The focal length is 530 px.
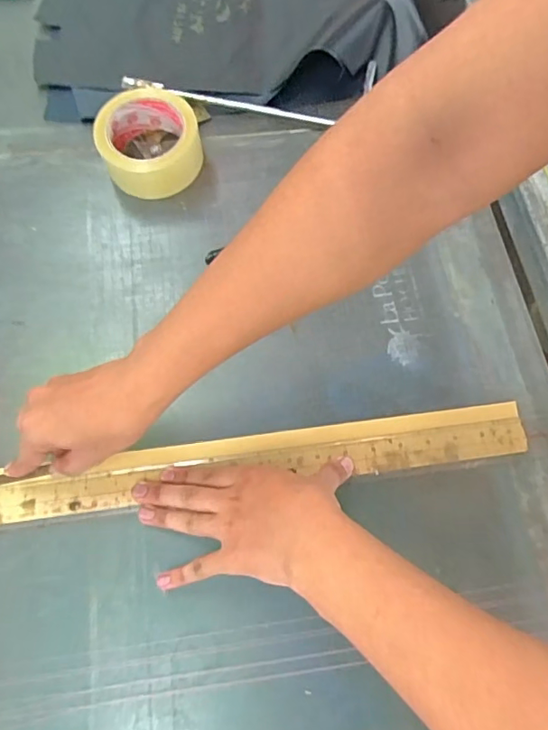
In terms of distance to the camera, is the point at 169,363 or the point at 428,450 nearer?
the point at 169,363

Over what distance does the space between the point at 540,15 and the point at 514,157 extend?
0.058 metres

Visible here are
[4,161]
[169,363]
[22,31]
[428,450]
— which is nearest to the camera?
[169,363]

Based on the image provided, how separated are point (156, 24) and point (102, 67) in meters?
0.096

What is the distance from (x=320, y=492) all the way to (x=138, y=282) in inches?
11.54

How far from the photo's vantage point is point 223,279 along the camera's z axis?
0.323 metres

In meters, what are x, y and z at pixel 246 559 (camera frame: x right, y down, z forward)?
(-0.019, 0.136, 0.377)

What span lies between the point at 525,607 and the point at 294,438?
23.0 cm

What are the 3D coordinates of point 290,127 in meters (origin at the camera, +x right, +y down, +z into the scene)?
(0.019, -0.275, 0.608)

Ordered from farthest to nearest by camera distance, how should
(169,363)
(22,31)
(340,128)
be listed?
(22,31) > (169,363) > (340,128)

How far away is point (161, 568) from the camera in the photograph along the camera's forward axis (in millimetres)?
438

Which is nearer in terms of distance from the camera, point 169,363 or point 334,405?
point 169,363

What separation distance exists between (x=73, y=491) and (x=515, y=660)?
0.355 metres

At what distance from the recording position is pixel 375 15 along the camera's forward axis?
1.987 ft

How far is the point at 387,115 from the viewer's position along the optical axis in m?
0.243

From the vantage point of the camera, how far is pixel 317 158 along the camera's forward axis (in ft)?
0.875

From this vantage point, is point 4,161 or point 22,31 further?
point 22,31

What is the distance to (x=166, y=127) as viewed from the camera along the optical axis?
1.930ft

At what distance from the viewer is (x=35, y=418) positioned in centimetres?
37.9

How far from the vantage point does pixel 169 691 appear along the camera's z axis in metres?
0.411

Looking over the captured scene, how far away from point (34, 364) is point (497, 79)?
44.1cm

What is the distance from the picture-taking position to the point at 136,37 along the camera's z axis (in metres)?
0.647

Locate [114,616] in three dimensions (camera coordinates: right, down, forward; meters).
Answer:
(-0.125, 0.197, 0.426)
